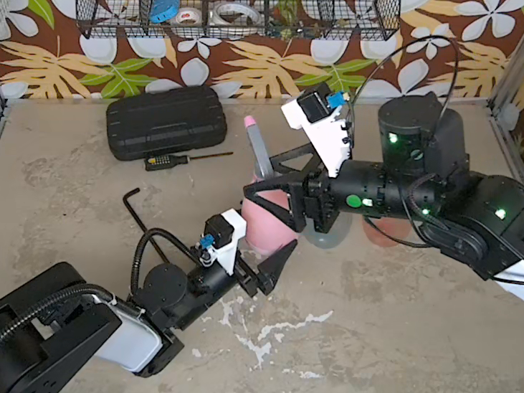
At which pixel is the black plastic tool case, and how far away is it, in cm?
(180, 118), 112.9 cm
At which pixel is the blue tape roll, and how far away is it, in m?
(165, 8), 0.966 m
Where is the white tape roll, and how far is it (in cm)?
(232, 15), 100.5 cm
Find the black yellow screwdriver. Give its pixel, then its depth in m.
(155, 162), 1.095 m
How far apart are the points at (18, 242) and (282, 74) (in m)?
0.67
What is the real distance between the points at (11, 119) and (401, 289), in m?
0.91
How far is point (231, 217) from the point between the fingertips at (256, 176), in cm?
9.3
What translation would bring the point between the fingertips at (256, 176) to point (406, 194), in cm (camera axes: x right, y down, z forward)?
13.8, 1.3, -11.3
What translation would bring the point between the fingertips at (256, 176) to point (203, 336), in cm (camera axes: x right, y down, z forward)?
-7.2, 28.2, 26.7
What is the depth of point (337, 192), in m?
0.55
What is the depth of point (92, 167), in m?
1.12
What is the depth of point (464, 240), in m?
0.45
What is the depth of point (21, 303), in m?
0.51
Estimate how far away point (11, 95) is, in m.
1.26
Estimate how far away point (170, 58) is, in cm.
118.3
